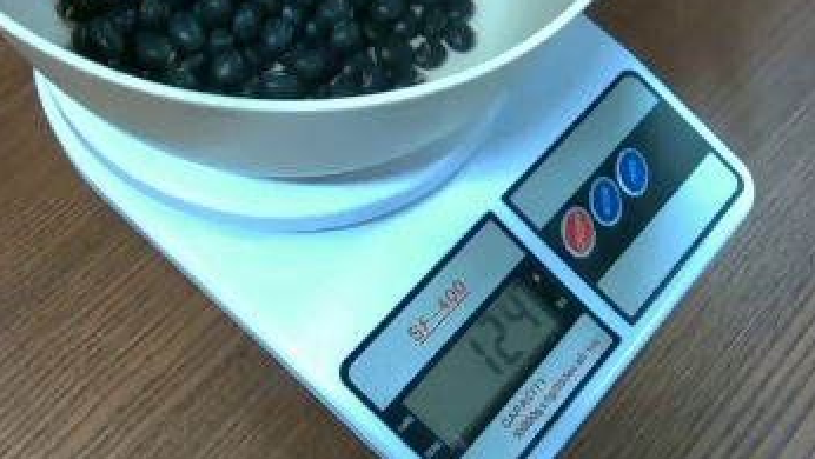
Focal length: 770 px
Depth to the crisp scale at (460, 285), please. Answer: 223 millimetres.
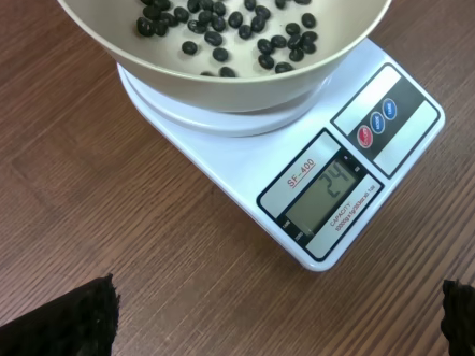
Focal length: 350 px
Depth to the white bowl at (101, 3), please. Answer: 184 millimetres.
